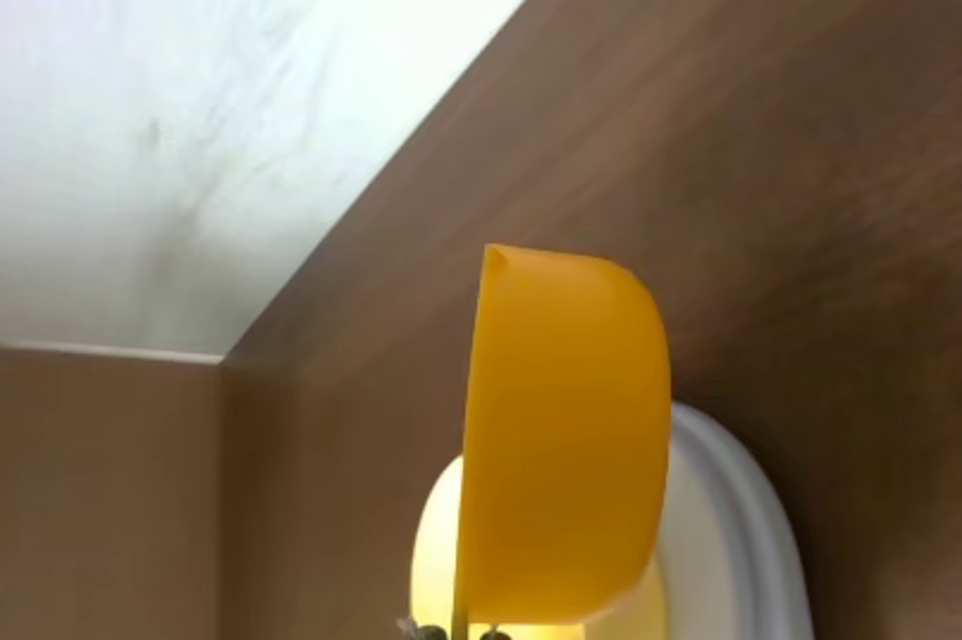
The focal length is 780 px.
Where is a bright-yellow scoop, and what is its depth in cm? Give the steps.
Pixel: (566, 416)
Edge pixels: (464, 442), (666, 457)
Size in pixels = sqrt((666 - 464)**2 + (457 - 442)**2) = 203 px
Physical size ~ 2.6 cm
Distance from the camera = focal length * physical size / size in pixels = 780 * 2.6 / 203 = 10.0 cm
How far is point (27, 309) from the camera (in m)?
0.871
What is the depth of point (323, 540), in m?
0.675
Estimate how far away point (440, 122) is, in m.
0.541
